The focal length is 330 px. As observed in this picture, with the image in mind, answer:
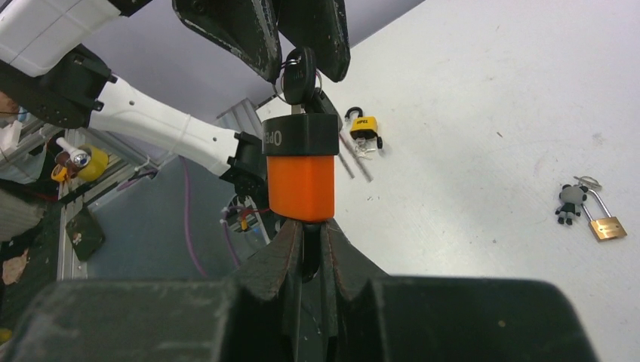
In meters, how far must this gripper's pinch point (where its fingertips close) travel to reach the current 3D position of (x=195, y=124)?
0.393

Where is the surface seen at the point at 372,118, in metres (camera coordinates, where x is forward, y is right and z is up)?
(0.619, 0.103, 0.118)

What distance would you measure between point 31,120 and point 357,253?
1.402 metres

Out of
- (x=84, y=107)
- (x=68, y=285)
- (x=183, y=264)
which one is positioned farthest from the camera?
(x=183, y=264)

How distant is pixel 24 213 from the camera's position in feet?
6.639

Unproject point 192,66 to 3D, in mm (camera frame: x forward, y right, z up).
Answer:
(695, -266, 243)

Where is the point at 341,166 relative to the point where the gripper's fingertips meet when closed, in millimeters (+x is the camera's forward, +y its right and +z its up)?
(472, 48, 45)

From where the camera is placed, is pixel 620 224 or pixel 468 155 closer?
pixel 620 224

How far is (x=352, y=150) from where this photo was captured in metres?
0.628

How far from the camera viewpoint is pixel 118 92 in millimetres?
429

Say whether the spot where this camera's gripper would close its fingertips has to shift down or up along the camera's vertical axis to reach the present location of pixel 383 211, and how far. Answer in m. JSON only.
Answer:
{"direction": "down", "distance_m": 0.034}

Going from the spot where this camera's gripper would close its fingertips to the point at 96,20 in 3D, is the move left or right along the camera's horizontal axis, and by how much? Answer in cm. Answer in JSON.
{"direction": "left", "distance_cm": 19.5}

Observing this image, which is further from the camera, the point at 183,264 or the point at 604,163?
the point at 183,264

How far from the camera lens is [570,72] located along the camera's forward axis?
1.781 feet

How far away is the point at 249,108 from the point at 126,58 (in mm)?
269

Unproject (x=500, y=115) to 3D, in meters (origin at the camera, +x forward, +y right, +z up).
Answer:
(0.552, 0.311, 0.110)

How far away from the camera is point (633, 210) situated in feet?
1.383

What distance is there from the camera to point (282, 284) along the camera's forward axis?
71 mm

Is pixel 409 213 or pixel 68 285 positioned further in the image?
pixel 409 213

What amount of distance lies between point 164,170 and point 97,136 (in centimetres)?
15.6

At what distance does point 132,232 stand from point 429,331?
32.71 inches

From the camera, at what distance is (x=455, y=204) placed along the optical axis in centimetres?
50.9

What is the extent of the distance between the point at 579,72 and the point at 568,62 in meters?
0.028

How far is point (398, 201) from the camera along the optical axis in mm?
546

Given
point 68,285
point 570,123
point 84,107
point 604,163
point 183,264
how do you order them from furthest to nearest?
point 183,264
point 570,123
point 604,163
point 84,107
point 68,285

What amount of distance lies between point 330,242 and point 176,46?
67.9cm

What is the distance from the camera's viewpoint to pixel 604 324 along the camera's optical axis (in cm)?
38.0
